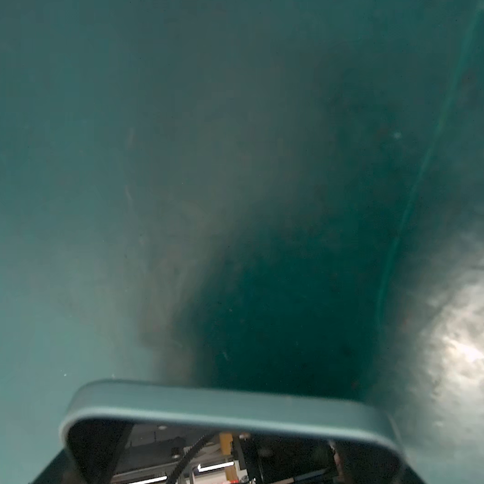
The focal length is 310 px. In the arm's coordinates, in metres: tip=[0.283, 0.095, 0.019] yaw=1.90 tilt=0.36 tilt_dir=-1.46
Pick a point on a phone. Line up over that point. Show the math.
Phone: pixel (233, 470)
Spot straight below the gripper: (232, 399)
Error right in the image ≈ 0.006 m
Error up in the image ≈ -0.006 m
Image right, in the arm's axes = (cos(yaw), sin(yaw)) = (cos(1.90), sin(1.90)) = (-0.323, 0.946)
Image up, in the arm's axes = (-sin(yaw), cos(yaw)) = (-0.946, -0.323)
Move = error right × image right + error up × image up = 0.006 × (-0.323, 0.946) + (-0.006) × (-0.946, -0.323) = (0.004, 0.008) m
Target = tip + move = (0.283, 0.095) + (0.004, 0.008) = (0.287, 0.103) m
Distance to move = √(0.004² + 0.008²) = 0.009 m
Already lined up (within 0.02 m)? 0.009 < 0.02, so yes
